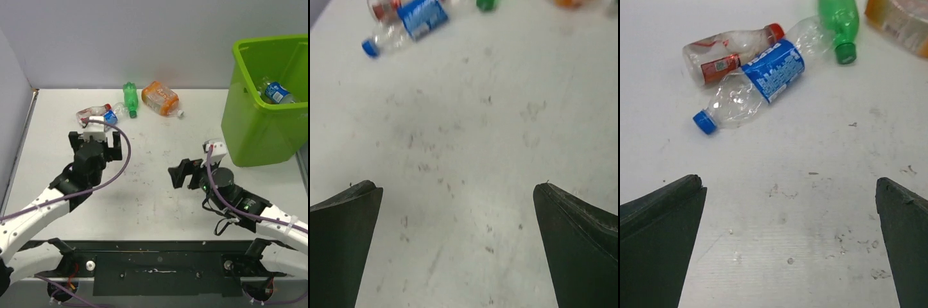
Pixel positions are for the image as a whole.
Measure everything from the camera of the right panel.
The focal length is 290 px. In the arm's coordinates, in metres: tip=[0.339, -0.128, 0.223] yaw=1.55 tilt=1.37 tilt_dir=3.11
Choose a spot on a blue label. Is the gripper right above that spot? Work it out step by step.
Blue label: pixel (763, 77)
Where the gripper would land: (793, 249)
Error right in the picture ≈ -0.042 m
Error up in the picture ≈ 0.213 m
Picture right, in the arm's axes = (cos(yaw), sin(yaw)) = (cos(1.55), sin(1.55)) = (0.021, 1.000)
Picture up, in the arm's axes = (-sin(yaw), cos(yaw)) = (-1.000, 0.021)
Move = error right × picture right + error up × picture up = -0.042 × (0.021, 1.000) + 0.213 × (-1.000, 0.021) = (-0.214, -0.038) m
New position = tip + move = (0.339, -0.128) + (-0.214, -0.038) = (0.125, -0.166) m
Distance to move = √((-0.214)² + (-0.038)²) = 0.217 m
Lined up (within 0.02 m)? 0.217 ≥ 0.02, so no
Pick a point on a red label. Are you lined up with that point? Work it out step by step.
Red label: pixel (719, 68)
Where the gripper would land: (793, 249)
Error right in the picture ≈ -0.104 m
Error up in the picture ≈ 0.229 m
Picture right, in the arm's axes = (cos(yaw), sin(yaw)) = (cos(1.55), sin(1.55)) = (0.021, 1.000)
Picture up, in the arm's axes = (-sin(yaw), cos(yaw)) = (-1.000, 0.021)
Move = error right × picture right + error up × picture up = -0.104 × (0.021, 1.000) + 0.229 × (-1.000, 0.021) = (-0.231, -0.099) m
New position = tip + move = (0.339, -0.128) + (-0.231, -0.099) = (0.108, -0.227) m
Distance to move = √((-0.231)² + (-0.099)²) = 0.251 m
Lined up (within 0.02 m)? 0.251 ≥ 0.02, so no
